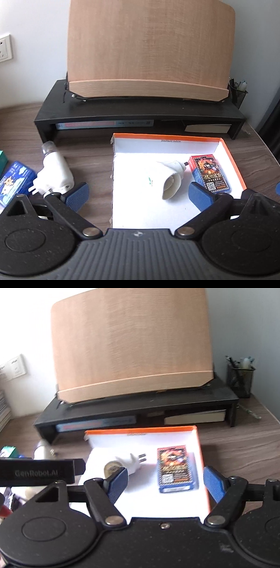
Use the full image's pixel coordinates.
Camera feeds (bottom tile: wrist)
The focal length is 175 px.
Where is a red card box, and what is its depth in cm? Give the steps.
Location: (175, 469)
Edges: (157, 471), (190, 467)
Apparent size = √((190 − 157)² + (471 − 467)²) = 33 px
Actual size ≈ 5.6 cm
Depth = focal length × actual size / apparent size = 175 × 5.6 / 33 = 29.7 cm
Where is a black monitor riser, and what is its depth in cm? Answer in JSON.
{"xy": [141, 406], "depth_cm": 35.4}
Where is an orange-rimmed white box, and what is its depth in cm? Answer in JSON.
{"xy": [196, 442], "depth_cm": 30.0}
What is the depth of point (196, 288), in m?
0.304
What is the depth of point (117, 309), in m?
0.316
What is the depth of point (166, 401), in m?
0.361
